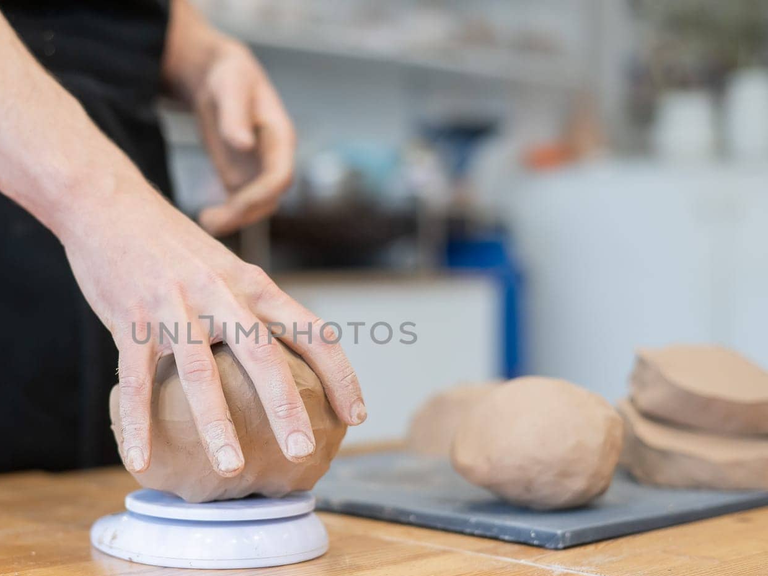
Operator: Work out how far the lump of clay @ (x=250, y=425) is from the camera's viewpoint. Use m.
Robot: Roughly 0.87 meters from the viewpoint.
Operator: Now find how far pixel (x=34, y=360) is from the lump of clay @ (x=250, y=425). Use m.
Robot: Approximately 0.42 meters.
Operator: checking depth order, pixel (x=34, y=360) or pixel (x=247, y=345) nearer the camera?
Robot: Pixel (x=247, y=345), it seems.
Operator: Is pixel (x=143, y=295) farther from the camera than pixel (x=98, y=366), or is it the other way around?
Robot: Pixel (x=98, y=366) is further.
Operator: Say how far pixel (x=143, y=295) is from pixel (x=98, y=366). Use m.
Robot: approx 0.41 meters
